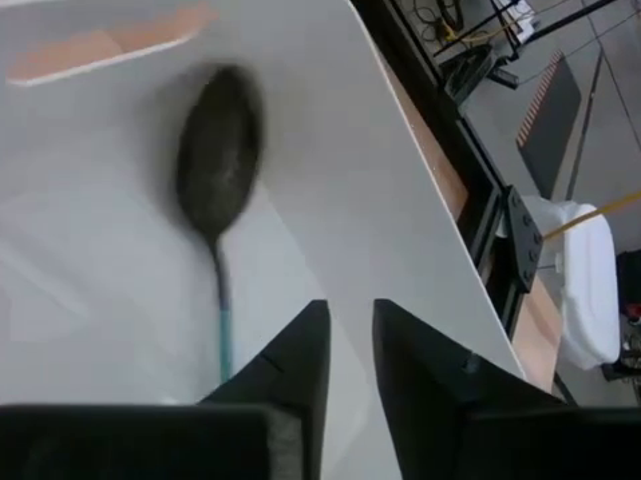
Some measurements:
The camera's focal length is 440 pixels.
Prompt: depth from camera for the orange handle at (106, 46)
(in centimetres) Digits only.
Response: 16.6

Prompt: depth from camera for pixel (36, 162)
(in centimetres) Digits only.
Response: 14.1

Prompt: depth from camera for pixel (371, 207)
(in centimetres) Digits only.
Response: 17.3

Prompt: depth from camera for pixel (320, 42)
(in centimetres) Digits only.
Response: 14.6

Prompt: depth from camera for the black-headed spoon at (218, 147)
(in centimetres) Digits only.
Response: 15.8

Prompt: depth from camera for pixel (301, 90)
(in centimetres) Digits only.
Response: 16.1

